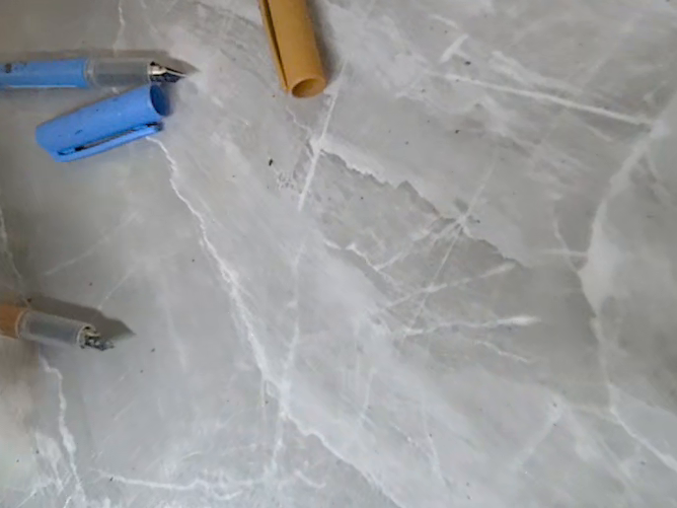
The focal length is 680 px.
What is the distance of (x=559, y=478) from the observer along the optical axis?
0.192m

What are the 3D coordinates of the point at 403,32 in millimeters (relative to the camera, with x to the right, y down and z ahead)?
(22, -69, 232)

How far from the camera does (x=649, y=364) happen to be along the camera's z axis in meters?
0.189

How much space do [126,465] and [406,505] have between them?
10.5 centimetres

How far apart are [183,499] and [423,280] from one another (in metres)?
0.109

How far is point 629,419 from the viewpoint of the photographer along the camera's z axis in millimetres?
188

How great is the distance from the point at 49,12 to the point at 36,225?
0.293 ft

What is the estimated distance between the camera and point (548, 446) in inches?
7.67

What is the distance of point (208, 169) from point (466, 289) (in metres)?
0.105

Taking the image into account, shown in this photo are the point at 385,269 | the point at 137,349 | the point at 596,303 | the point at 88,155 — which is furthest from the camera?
the point at 88,155

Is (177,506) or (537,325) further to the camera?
(177,506)

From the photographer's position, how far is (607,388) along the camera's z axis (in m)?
0.192

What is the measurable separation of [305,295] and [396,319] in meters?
0.033

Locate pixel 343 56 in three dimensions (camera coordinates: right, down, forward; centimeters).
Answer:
(0.1, -6.4, 23.9)

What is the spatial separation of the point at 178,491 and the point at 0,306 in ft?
0.341

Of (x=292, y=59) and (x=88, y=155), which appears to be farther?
(x=88, y=155)

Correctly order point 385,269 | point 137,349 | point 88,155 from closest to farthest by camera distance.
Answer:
point 385,269, point 137,349, point 88,155

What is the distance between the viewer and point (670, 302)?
0.623 feet

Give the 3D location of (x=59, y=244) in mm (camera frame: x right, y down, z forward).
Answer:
(-113, -3, 273)

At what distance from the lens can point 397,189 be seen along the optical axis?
0.735 ft

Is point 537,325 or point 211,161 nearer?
point 537,325

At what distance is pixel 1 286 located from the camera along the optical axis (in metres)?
0.281

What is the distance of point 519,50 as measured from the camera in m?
0.217
